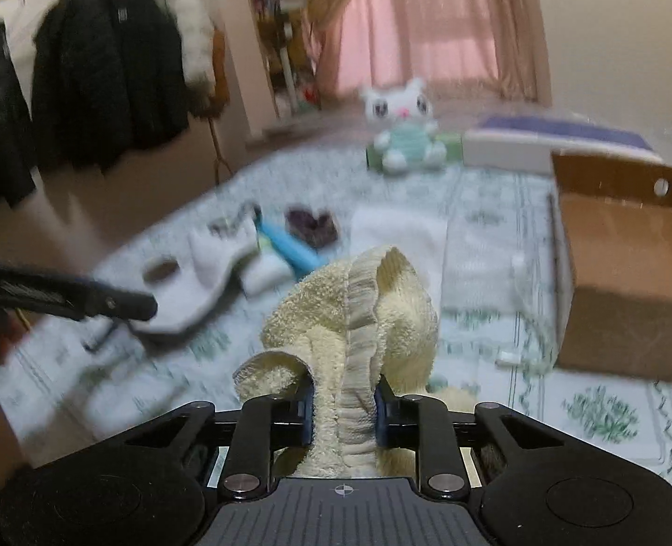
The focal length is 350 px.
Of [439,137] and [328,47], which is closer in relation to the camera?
[439,137]

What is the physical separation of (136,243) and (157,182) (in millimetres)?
1036

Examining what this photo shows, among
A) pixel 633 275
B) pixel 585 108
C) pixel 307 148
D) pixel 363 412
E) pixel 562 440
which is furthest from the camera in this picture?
pixel 585 108

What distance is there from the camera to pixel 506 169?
50.8cm

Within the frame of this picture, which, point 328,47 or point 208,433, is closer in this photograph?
point 208,433

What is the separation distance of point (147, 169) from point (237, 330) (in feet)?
4.511

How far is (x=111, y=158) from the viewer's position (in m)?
0.889

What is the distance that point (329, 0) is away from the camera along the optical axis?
4.473 ft

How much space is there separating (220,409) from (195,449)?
0.508ft

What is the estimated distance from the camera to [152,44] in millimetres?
805

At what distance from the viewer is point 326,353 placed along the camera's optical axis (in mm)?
131

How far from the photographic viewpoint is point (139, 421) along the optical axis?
0.701 ft

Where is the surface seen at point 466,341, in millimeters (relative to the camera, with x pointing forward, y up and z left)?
(224, -46, -89)

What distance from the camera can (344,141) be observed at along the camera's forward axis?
0.877 meters

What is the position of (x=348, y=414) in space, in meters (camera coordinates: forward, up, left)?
(0.108, -0.046, -0.004)

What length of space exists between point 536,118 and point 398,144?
0.352 meters

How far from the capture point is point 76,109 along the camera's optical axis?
78.5 cm

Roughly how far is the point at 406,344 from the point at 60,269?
4.792 feet

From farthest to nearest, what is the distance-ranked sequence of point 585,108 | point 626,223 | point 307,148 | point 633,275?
1. point 585,108
2. point 307,148
3. point 626,223
4. point 633,275

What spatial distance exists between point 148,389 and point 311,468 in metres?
0.204

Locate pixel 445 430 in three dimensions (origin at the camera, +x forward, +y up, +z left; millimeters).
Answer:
(79, -40, -28)

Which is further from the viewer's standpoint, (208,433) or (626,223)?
(626,223)

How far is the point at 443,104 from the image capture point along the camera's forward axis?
1.606m
